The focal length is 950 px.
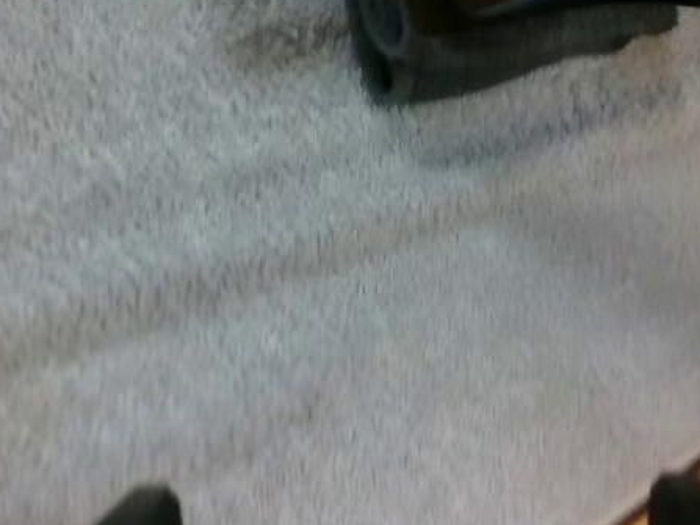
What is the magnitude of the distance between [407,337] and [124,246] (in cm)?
10.3

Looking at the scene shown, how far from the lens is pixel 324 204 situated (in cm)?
31.2

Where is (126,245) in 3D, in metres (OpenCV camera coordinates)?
(-0.063, -0.005, 0.273)

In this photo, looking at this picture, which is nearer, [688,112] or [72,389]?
[72,389]

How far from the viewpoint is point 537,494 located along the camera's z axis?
0.349 meters

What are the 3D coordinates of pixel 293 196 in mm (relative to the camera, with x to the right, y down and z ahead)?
(-18, -21, 306)

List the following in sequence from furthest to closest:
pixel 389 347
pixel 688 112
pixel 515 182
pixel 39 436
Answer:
pixel 688 112, pixel 515 182, pixel 389 347, pixel 39 436

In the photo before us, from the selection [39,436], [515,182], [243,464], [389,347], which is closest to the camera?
[39,436]

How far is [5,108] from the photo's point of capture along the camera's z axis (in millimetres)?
260

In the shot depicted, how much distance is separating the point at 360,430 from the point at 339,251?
5.9 cm

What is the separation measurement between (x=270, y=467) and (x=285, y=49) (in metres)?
0.133

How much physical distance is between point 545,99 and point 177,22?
15.4cm

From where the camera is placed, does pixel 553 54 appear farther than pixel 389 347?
Yes

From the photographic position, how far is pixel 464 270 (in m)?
0.343

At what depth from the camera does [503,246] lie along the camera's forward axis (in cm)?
35.5

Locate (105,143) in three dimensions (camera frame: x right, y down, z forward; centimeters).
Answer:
(-6.9, -3.4, 27.4)

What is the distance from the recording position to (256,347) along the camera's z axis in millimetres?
292

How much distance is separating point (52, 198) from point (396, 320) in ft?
0.391

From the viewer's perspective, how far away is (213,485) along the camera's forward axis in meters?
0.278

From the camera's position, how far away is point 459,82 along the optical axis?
1.120ft

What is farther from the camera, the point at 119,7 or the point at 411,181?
the point at 411,181

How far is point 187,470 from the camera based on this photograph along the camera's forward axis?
10.80 inches

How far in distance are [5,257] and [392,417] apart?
133 millimetres
